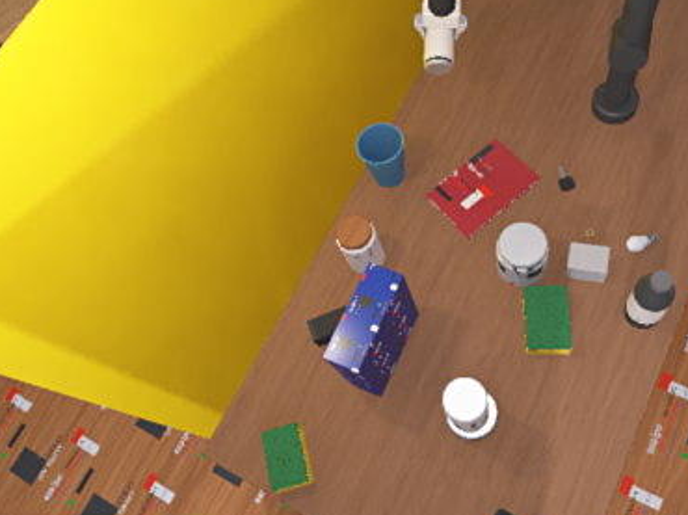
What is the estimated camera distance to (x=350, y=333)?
0.947 metres

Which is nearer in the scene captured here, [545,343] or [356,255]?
[545,343]

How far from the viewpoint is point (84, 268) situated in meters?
1.011

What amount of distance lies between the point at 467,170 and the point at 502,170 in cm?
6.7

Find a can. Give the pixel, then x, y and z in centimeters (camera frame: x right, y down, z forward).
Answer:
(467, 404), at (17.8, 21.0, 90.4)

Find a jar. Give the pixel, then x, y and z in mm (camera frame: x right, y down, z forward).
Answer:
(521, 253), at (293, -6, 1037)

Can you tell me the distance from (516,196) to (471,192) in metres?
0.083

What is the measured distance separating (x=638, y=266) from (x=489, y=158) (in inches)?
13.29

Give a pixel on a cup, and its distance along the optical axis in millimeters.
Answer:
(380, 149), 1241 millimeters

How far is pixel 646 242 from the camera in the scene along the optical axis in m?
1.070

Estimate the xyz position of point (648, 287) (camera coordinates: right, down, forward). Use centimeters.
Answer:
(45.6, 4.5, 93.2)

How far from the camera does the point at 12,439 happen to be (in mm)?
1913

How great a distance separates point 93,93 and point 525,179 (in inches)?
29.31

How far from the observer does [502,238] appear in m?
1.054

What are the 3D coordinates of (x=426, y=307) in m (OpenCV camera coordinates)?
(0.149, 0.090, 1.139)

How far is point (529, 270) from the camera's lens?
3.419 feet

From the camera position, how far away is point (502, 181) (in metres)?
1.190

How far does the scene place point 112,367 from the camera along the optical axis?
45.61 inches

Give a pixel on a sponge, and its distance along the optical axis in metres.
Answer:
[547,320], 1.043 metres
